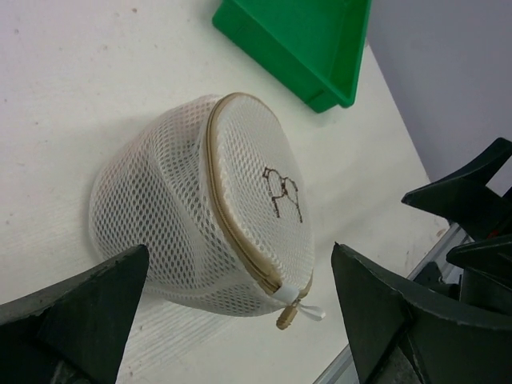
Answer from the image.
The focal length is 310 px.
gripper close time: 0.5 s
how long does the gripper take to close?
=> 0.5 s
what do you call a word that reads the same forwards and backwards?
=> It's called a palindrome, like "level".
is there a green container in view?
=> yes, there is
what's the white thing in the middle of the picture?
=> a zippered mesh laundry bag
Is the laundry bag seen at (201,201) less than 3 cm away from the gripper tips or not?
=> no
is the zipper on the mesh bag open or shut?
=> The zipper looks shut, with its pull at the end near the gripper.
